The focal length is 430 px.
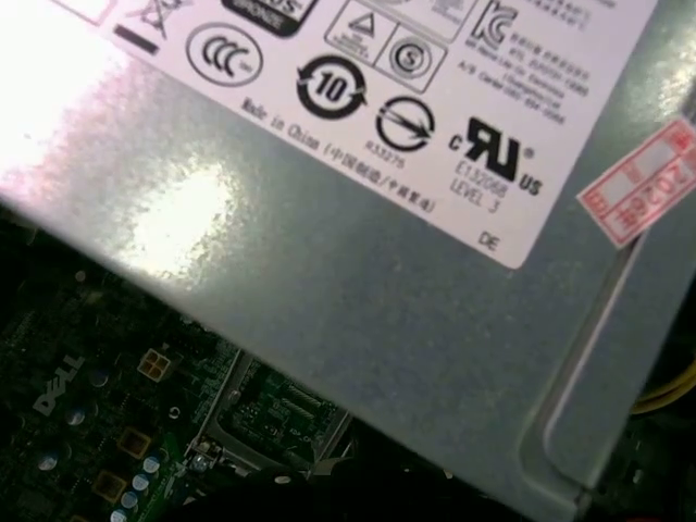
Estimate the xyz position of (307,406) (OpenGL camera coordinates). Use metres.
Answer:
(-0.017, -0.058, -0.177)

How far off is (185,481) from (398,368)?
0.543ft

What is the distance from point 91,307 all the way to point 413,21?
7.04 inches

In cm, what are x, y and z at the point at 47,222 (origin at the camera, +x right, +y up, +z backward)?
(-2.9, 0.4, -4.0)

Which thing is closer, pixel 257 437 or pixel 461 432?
pixel 461 432

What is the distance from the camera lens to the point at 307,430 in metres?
0.176

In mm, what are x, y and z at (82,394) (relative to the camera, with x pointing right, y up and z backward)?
(-108, -52, -173)

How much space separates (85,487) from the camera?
0.551 feet

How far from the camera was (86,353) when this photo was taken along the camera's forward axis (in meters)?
0.174

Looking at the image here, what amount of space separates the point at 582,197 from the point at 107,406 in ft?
0.618

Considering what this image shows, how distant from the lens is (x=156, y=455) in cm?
16.7

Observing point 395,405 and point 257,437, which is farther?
point 257,437

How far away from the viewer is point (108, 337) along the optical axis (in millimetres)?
175

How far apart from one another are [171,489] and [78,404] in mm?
51

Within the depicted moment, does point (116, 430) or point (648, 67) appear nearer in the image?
point (648, 67)

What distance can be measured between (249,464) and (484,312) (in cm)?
16.0

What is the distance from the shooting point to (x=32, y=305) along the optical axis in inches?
6.87

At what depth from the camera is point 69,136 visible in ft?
0.135

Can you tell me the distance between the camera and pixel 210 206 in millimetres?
41

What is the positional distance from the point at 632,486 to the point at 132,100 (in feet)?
0.756

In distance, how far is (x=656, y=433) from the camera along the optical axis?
0.187 m
